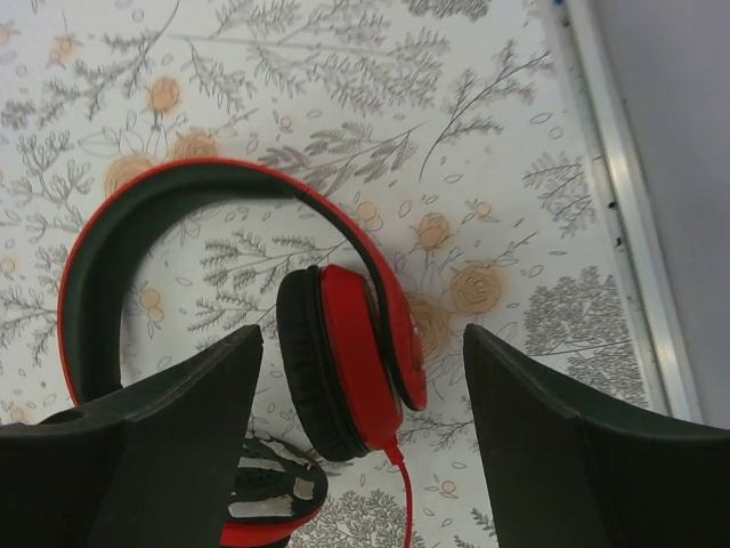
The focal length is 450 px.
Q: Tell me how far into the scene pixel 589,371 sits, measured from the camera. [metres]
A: I'd estimate 0.245 metres.
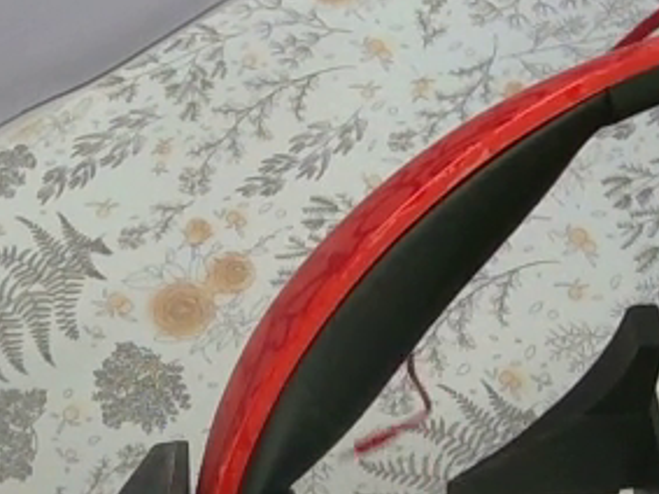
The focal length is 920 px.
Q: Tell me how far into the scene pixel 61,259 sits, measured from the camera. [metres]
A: I'd estimate 0.594 metres.
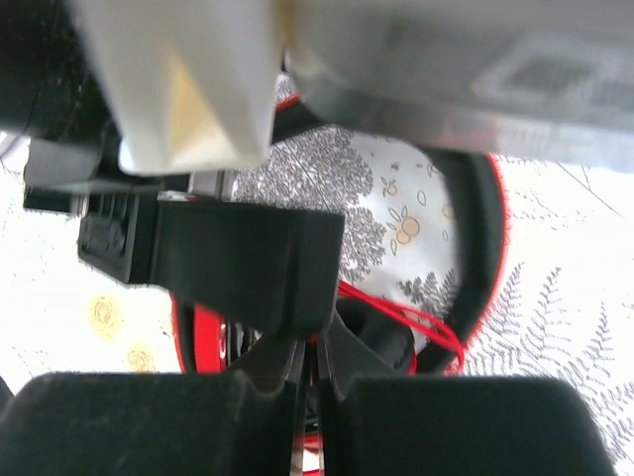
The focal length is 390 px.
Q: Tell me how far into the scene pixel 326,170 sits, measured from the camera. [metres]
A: I'd estimate 0.239 metres.
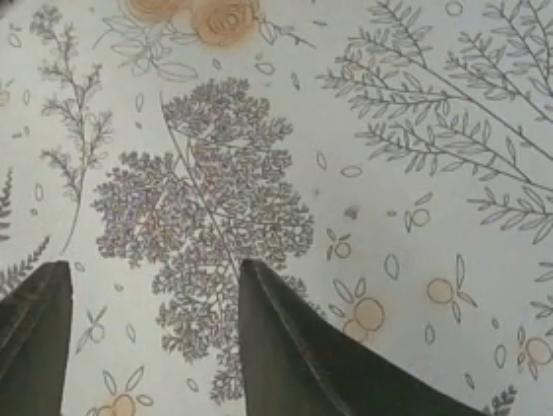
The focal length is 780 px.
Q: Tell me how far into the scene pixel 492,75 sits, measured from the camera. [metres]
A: I'd estimate 0.284 metres.
